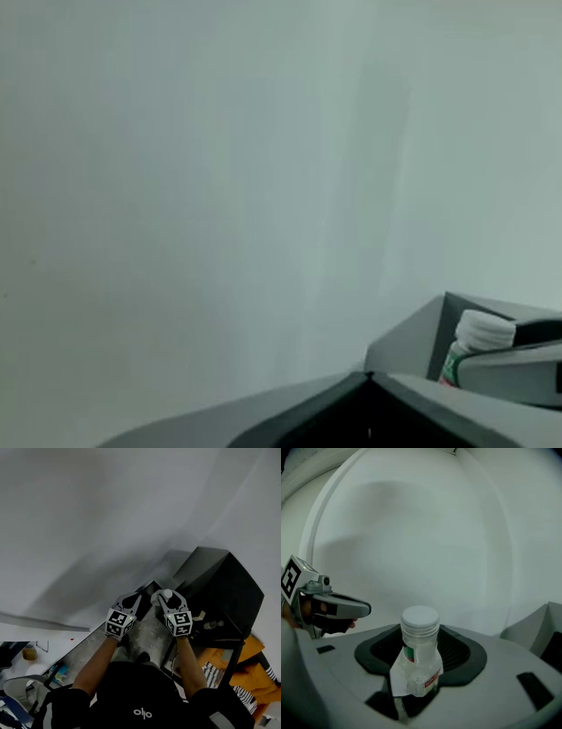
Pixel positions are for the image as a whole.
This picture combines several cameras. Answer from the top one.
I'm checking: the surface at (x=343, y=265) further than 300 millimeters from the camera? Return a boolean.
true
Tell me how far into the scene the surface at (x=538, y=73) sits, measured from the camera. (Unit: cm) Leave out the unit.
51.6
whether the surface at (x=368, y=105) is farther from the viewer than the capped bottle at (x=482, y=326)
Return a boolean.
true
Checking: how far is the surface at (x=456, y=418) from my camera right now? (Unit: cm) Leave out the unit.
5.3
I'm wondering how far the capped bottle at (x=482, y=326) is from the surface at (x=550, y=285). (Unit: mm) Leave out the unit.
661
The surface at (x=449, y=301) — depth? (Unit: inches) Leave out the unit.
20.8
